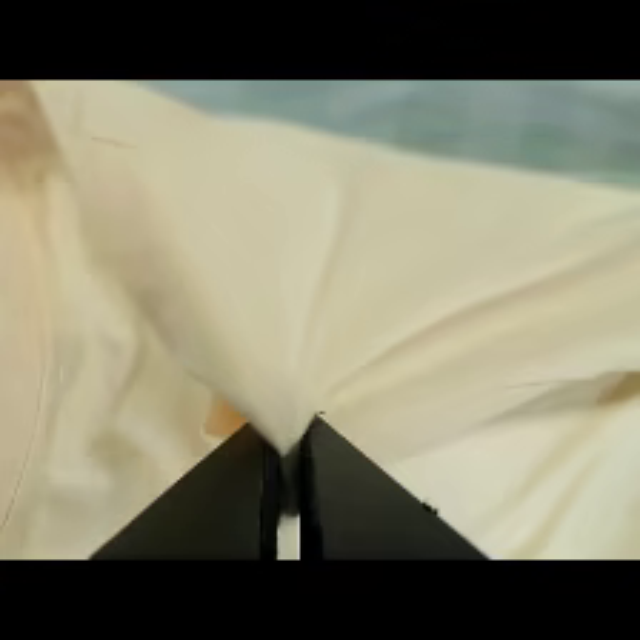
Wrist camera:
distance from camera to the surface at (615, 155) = 38 centimetres
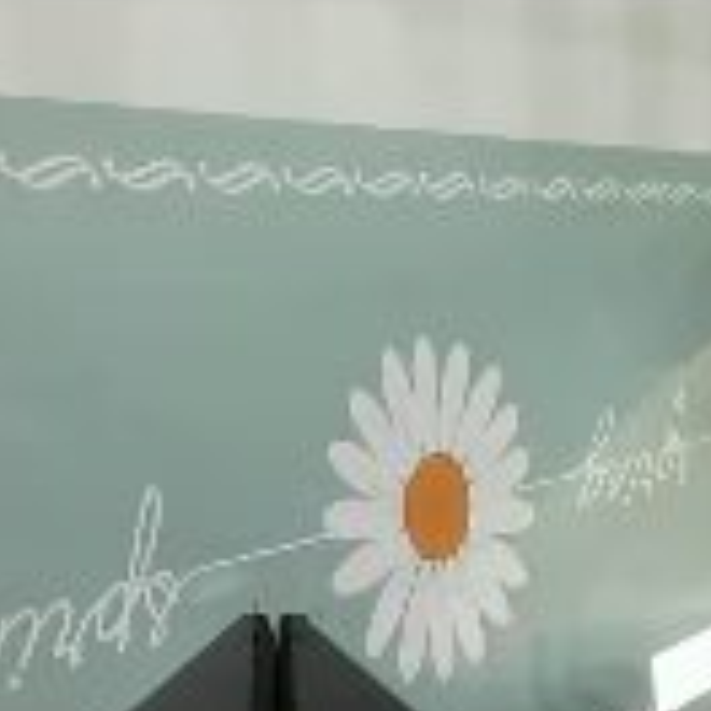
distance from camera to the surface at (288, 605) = 40 centimetres
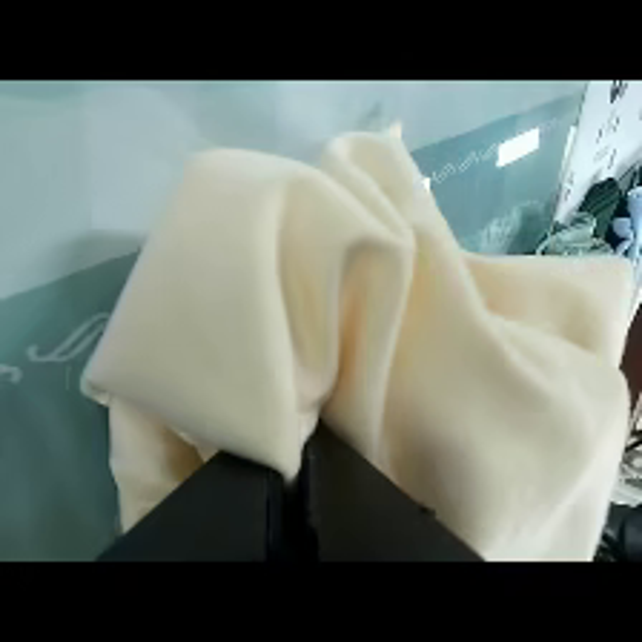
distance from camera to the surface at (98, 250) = 18 centimetres
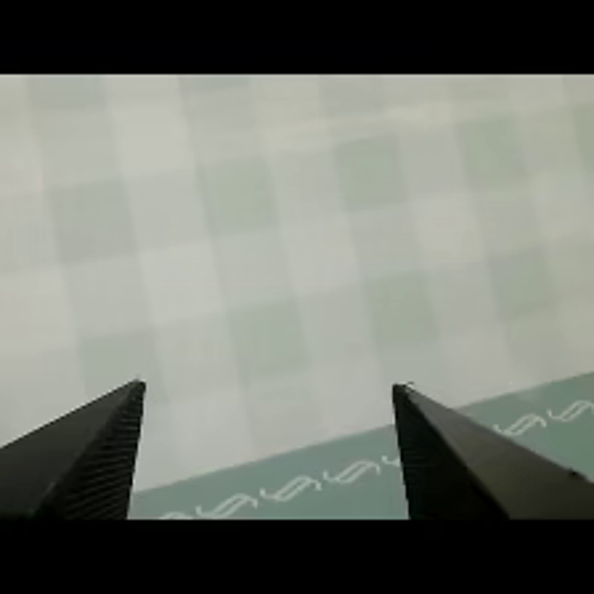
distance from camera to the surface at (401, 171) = 37 centimetres
